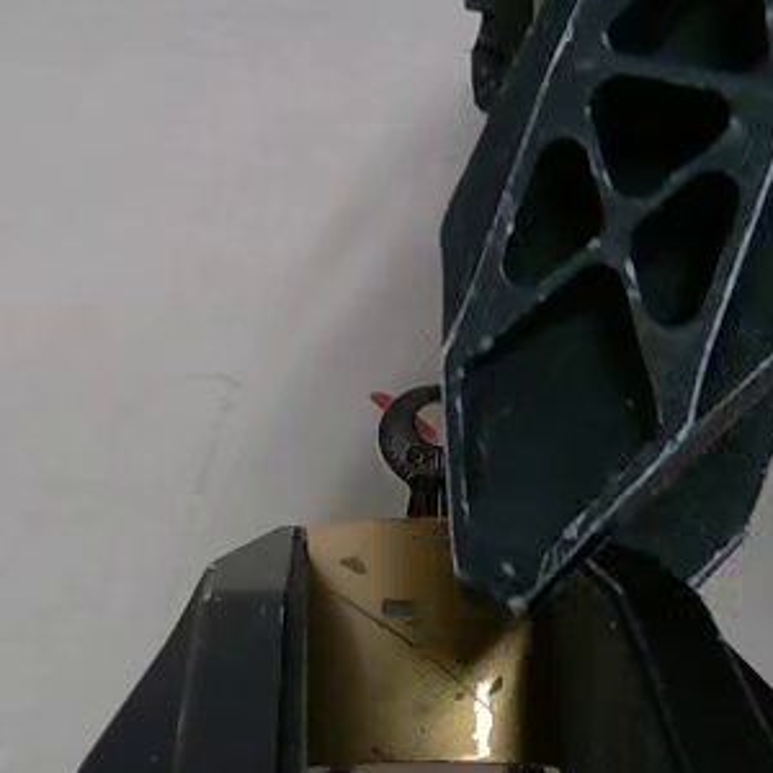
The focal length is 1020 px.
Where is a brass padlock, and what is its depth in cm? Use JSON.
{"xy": [395, 650], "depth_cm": 8.9}
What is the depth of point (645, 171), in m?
0.074
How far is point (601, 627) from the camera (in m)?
0.077
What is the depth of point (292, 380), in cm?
20.4
